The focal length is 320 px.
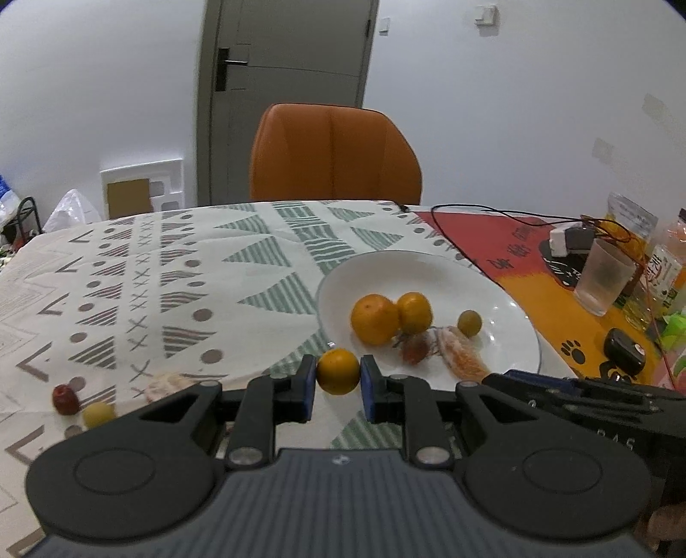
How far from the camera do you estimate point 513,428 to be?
63mm

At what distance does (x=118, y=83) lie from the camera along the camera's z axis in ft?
3.364

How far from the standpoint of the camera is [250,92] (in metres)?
1.345

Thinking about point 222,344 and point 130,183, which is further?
point 130,183

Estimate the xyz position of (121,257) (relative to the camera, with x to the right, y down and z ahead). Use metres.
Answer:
(-0.275, -0.037, 0.333)

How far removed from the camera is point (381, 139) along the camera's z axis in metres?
0.800

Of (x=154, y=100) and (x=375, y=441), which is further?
(x=154, y=100)

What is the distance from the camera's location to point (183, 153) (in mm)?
1392

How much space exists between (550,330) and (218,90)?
1637mm

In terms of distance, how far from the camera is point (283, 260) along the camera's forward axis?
0.367m

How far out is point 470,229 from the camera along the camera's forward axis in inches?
22.25

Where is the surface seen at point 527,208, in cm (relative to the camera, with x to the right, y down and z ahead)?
(57.6, -24.1, 83.8)

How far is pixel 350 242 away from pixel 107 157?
155.4cm

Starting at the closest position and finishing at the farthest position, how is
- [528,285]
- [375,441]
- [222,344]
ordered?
[375,441]
[222,344]
[528,285]

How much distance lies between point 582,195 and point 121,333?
984 millimetres

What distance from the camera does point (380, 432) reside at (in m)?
0.207

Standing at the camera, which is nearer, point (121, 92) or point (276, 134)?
point (276, 134)

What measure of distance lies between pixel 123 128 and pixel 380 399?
173.7 cm

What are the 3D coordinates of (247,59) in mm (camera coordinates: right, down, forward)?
(-457, -1120, 1236)

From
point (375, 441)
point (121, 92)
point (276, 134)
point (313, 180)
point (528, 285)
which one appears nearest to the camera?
point (375, 441)

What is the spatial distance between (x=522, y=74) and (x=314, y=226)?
86.9 cm

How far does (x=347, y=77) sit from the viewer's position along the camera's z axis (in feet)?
4.841

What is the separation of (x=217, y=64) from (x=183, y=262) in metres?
1.415
